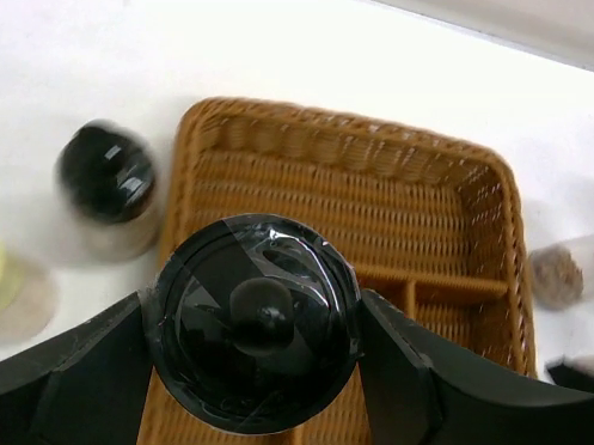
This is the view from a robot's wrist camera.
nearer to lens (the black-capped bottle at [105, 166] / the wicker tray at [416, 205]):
black-capped bottle
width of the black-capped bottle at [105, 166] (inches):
2.2
